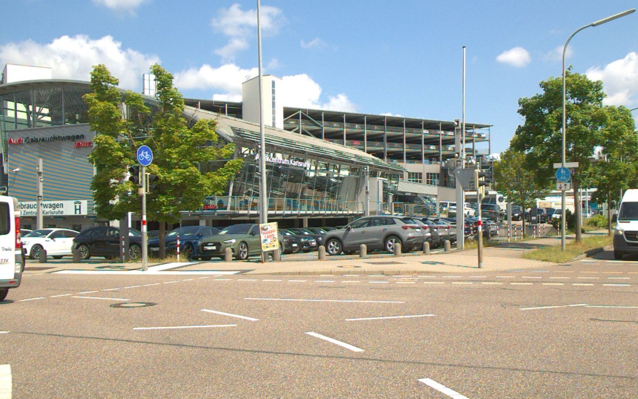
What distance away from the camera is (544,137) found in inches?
1143

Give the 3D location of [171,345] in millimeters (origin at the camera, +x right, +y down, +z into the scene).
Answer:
(-1828, 1736, 8160)

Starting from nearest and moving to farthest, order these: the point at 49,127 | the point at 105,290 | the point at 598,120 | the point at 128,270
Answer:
1. the point at 105,290
2. the point at 128,270
3. the point at 598,120
4. the point at 49,127

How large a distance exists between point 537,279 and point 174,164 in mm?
12641

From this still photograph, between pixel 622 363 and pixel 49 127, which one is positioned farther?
pixel 49 127

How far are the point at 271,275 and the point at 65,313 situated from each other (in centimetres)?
812

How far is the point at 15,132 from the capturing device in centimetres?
5193

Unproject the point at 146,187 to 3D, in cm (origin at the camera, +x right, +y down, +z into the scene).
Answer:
(-586, -39, 2250)

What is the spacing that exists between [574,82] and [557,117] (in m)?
1.85

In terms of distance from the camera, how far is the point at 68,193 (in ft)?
163

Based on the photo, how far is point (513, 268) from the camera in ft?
68.2

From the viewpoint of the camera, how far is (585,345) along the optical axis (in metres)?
7.62

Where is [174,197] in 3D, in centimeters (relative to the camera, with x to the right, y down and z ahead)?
(-498, -7, 2271)

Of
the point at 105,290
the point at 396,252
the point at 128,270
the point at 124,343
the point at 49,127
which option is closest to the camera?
the point at 124,343

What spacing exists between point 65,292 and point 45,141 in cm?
3907

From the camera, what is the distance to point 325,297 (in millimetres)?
13287

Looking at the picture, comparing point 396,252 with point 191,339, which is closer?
point 191,339

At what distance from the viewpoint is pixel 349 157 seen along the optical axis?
58273 millimetres

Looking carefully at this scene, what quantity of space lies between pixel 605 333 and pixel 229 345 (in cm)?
494

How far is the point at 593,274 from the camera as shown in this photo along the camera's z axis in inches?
698

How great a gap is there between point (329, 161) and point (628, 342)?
49939 millimetres

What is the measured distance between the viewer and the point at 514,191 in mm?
40955

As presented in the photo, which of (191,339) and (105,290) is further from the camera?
(105,290)
